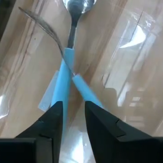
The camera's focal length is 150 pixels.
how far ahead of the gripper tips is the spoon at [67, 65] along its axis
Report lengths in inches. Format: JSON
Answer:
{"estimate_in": 0.4}
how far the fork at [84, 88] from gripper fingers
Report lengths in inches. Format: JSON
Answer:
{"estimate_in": 0.6}
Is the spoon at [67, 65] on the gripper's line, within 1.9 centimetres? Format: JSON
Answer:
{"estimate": false}
